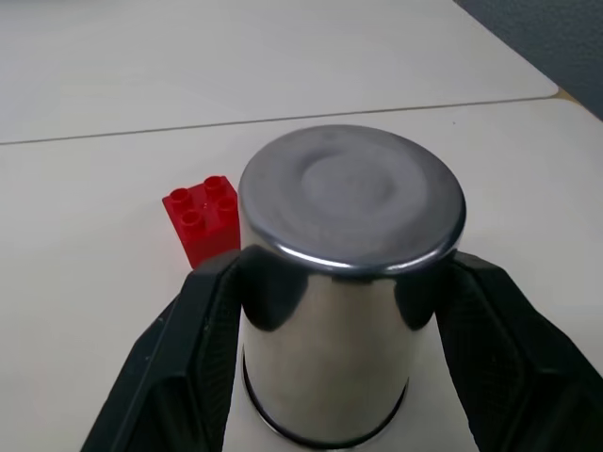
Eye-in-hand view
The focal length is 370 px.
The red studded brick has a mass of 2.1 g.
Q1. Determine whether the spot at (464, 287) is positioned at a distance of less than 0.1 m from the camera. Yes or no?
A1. yes

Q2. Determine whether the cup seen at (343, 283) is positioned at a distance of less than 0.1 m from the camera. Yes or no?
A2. yes

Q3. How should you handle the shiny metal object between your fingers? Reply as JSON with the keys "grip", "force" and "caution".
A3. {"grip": "close both fingers evenly on opposite sides", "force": "moderate", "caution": "the smooth metal may slip, so check the hold before lifting and avoid bumping the red brick behind it"}

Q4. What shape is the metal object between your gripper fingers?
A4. It is roughly cylindrical, with a flat round top.

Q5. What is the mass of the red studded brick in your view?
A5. 2.1 g

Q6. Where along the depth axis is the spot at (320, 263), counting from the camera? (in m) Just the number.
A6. 0.070

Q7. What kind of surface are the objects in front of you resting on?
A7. They are resting on a flat, white surface with a thin seam running across it.

